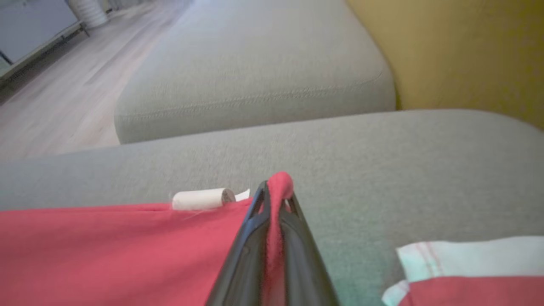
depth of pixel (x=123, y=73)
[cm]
That's 134.4 cm.
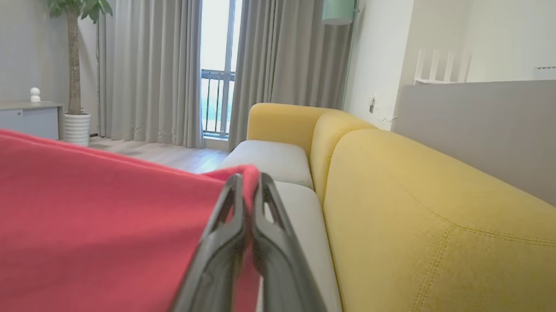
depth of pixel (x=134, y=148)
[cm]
That's 342.4 cm.
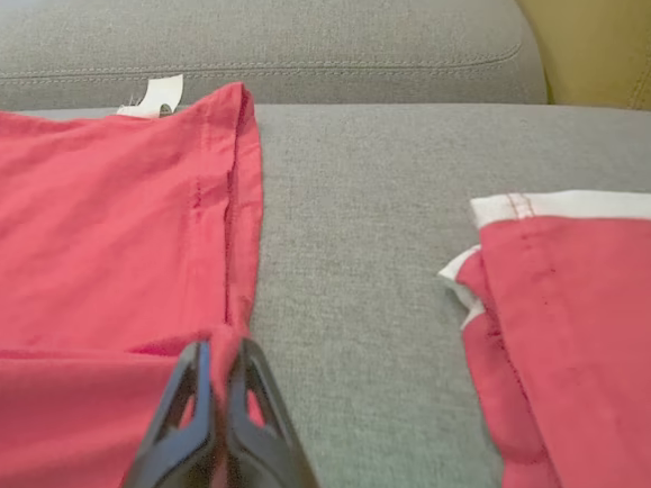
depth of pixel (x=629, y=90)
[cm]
That's 45.9 cm.
